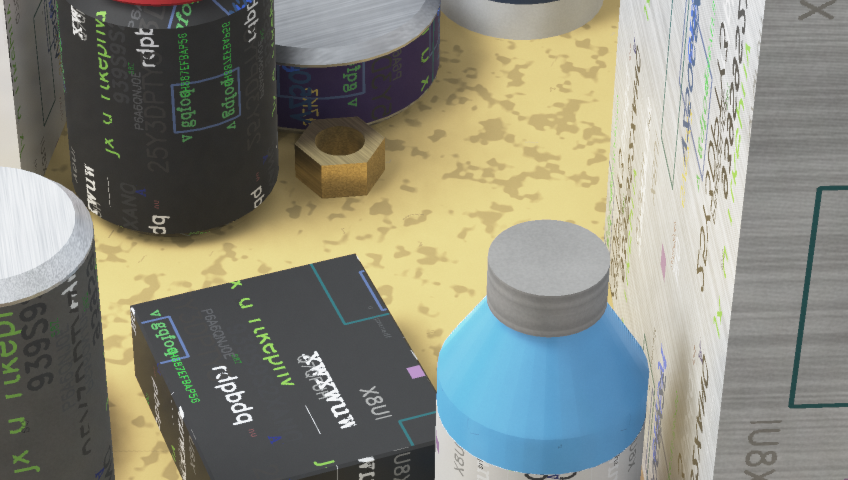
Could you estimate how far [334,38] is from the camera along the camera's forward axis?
86.1 cm

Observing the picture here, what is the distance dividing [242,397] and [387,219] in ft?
0.421

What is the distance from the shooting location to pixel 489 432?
64.5 centimetres

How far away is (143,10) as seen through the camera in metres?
0.778

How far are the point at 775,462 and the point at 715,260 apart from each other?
0.052 metres

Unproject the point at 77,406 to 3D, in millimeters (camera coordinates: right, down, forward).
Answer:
(-84, 41, 637)

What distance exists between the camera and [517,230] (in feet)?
2.125

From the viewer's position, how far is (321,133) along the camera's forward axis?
0.857 metres

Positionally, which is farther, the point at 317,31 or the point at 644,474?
the point at 317,31

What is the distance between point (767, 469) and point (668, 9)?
5.01 inches

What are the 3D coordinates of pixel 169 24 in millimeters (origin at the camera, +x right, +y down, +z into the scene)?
(-76, -64, 778)

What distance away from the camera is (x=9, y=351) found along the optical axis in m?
0.613

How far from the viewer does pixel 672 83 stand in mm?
672

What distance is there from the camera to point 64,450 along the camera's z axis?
64.0 cm

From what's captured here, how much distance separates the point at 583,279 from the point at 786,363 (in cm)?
5.7

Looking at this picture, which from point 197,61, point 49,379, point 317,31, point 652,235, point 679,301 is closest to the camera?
point 49,379

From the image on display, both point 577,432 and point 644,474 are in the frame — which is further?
point 644,474
